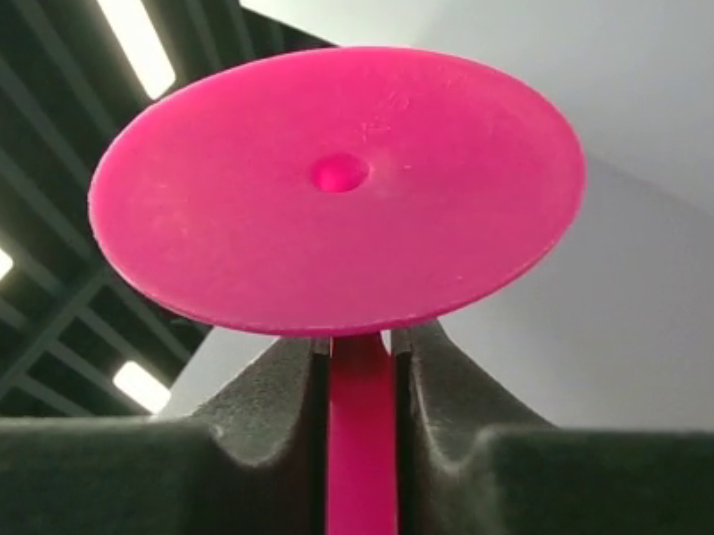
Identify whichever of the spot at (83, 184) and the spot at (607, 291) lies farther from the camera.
The spot at (83, 184).

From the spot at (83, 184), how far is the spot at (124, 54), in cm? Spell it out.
Forty-two centimetres.

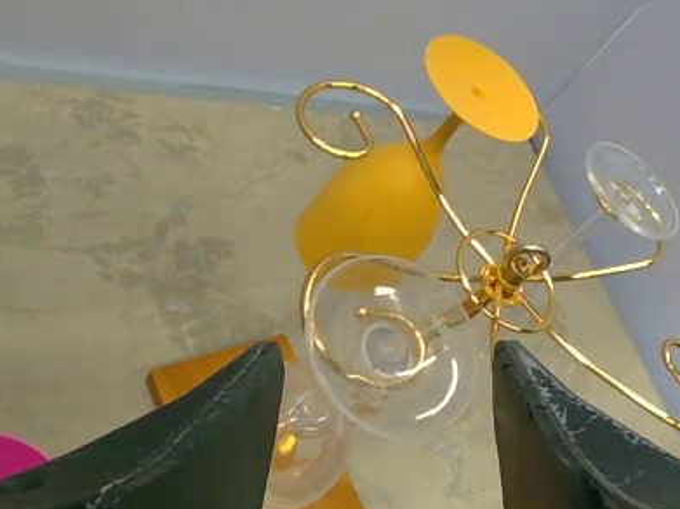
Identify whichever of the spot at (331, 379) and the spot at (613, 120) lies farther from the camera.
The spot at (613, 120).

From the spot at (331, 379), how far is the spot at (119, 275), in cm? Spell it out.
Forty-one centimetres.

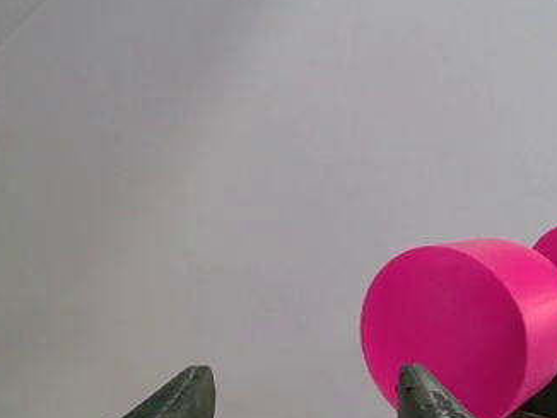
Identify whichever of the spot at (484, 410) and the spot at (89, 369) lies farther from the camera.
The spot at (89, 369).

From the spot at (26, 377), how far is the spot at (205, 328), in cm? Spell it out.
Twenty-four centimetres.

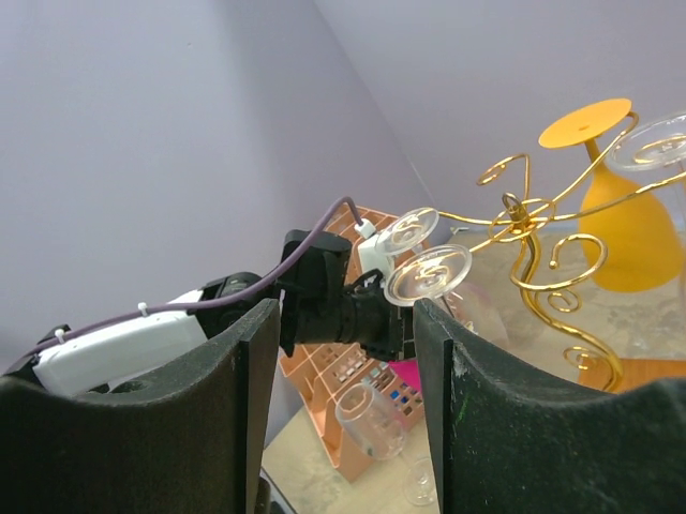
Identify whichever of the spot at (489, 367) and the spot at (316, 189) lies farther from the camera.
The spot at (316, 189).

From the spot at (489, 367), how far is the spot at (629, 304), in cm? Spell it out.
Sixty-five centimetres.

